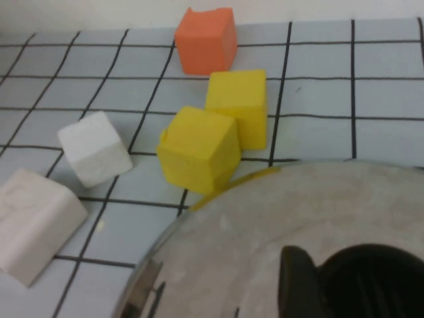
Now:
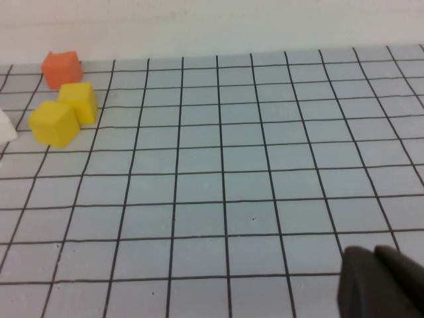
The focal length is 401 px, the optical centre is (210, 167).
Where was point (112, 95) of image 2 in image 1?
[293, 89]
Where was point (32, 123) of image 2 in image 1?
[162, 151]
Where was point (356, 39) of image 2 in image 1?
out of view
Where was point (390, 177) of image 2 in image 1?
out of view
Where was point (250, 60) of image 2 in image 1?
out of view
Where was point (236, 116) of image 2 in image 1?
out of view
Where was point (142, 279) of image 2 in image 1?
out of view
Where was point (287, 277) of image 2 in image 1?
out of view
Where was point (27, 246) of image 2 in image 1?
out of view
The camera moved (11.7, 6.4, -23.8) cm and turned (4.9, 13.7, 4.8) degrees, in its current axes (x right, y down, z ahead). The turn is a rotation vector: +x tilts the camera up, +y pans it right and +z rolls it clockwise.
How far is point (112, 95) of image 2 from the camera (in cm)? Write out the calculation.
Same point in image 1: (293, 89)
Lens distortion: small
Corrected for the turn = (293, 89) rotated by (-4.9, -13.7, -4.8) degrees = (190, 123)
Parallax in x = 190 - 112 = 78 px
Pixels from centre = 190 - 210 = -20 px
Depth = (focal length * move right - pixels from centre * move ahead) / parallax = (401 * 11.7 - (-20) * (-23.8)) / 78 = (4691.7 - 476) / 78 = 4215.7 / 78 = 54.0 cm
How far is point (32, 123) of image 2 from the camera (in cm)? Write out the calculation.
Same point in image 1: (162, 151)
Lens distortion: small
Corrected for the turn = (162, 151) rotated by (-4.9, -13.7, -4.8) degrees = (60, 194)
Parallax in y = 194 - 123 = 71 px
Pixels from centre = 194 - 167 = 27 px
Depth = (focal length * move down - pixels from centre * move ahead) / parallax = (401 * 6.4 - 27 * (-23.8)) / 71 = (2566.4 - (-642.6)) / 71 = 3209 / 71 = 45.2 cm
